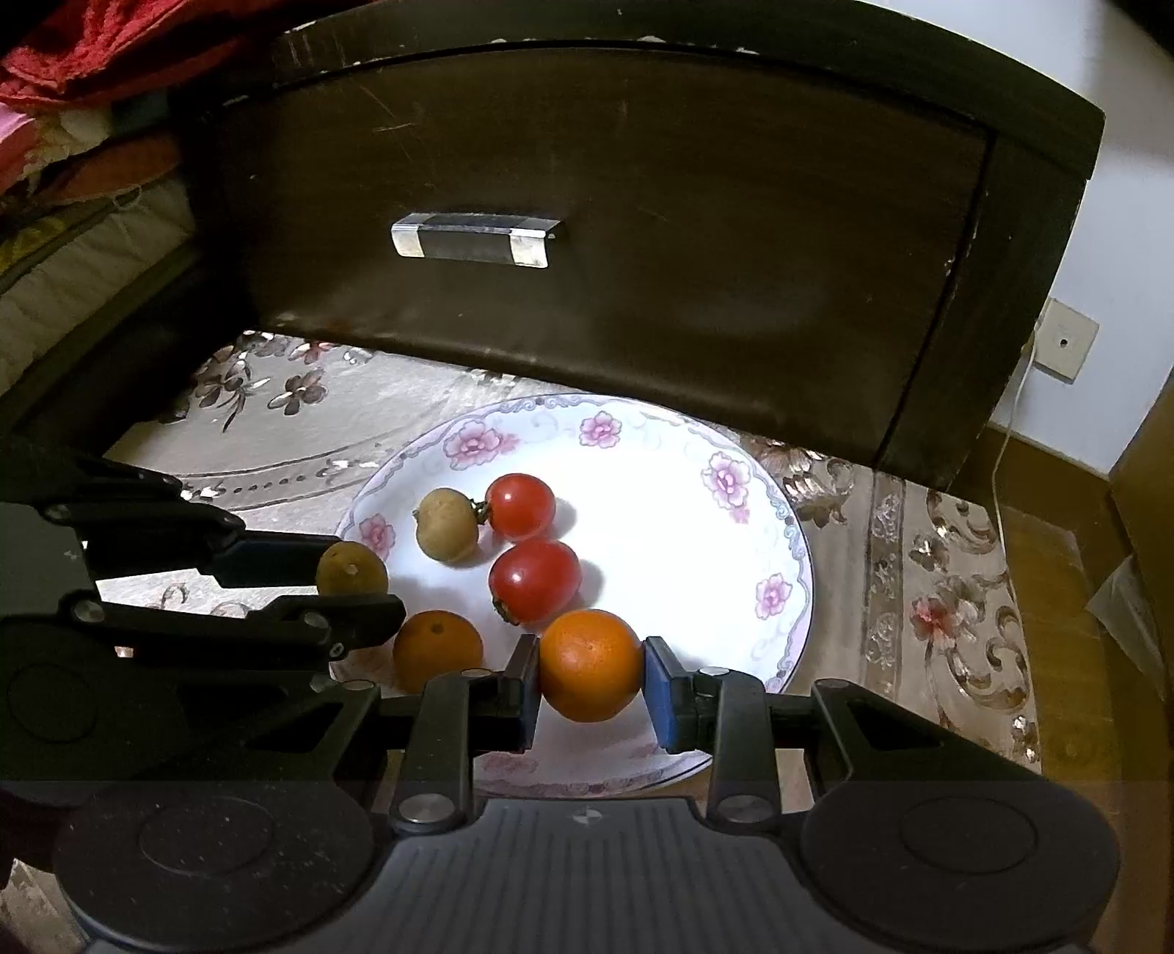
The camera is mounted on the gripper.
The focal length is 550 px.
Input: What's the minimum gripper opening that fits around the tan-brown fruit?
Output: Roughly 2.5 cm
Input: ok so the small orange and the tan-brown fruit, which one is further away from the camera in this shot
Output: The tan-brown fruit
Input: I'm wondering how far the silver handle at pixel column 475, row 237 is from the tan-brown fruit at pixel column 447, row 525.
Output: Roughly 14.0 cm
